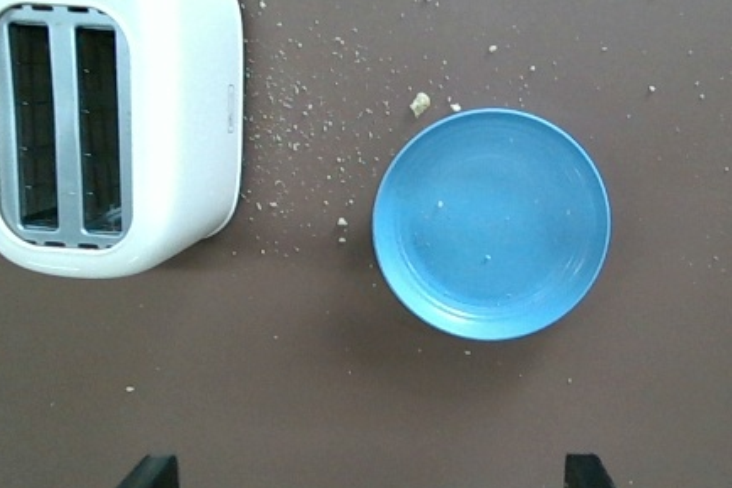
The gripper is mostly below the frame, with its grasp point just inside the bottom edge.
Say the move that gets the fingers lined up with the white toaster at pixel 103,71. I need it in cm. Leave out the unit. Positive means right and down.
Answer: -18.8, -13.5
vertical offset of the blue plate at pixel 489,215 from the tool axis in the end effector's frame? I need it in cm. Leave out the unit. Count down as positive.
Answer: -3.3
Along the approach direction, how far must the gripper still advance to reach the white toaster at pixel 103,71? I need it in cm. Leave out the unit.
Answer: 26.1
